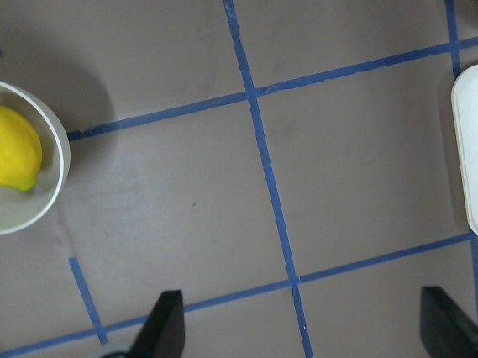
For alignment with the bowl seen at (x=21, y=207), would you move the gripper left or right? left
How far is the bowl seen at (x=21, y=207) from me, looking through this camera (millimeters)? 394 mm
